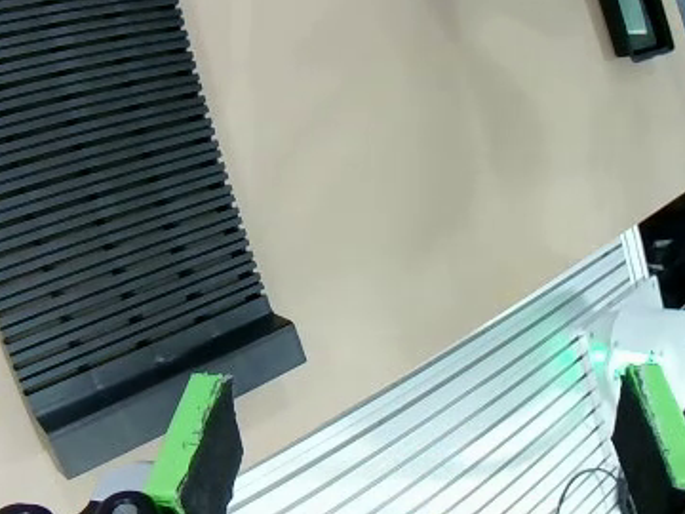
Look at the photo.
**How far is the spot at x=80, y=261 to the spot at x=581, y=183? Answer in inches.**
The distance is about 21.9 inches.

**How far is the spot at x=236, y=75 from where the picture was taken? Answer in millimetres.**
498 millimetres from the camera.

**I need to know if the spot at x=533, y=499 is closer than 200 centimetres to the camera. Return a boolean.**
true

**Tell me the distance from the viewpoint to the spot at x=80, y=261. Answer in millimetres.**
About 401 millimetres from the camera.

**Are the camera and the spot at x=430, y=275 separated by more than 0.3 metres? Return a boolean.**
true

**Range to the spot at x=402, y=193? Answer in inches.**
23.1 inches, roughly.

